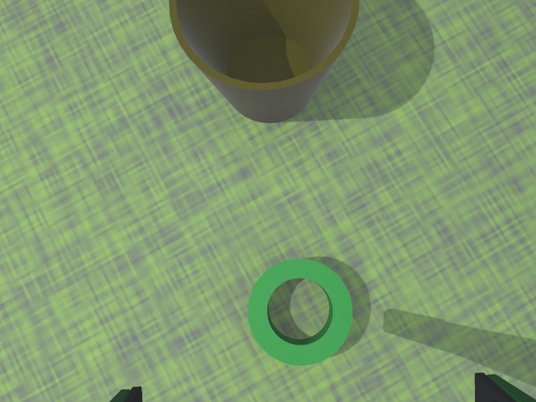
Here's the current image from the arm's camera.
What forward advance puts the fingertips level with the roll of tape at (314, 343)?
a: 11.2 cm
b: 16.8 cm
a
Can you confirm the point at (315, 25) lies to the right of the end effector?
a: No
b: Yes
b
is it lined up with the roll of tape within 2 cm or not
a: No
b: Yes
a
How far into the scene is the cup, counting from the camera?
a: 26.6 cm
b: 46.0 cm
a
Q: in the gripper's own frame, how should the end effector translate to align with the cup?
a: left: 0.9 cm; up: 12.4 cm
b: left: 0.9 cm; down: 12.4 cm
a
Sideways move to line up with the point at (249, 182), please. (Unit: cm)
left: 1.8 cm
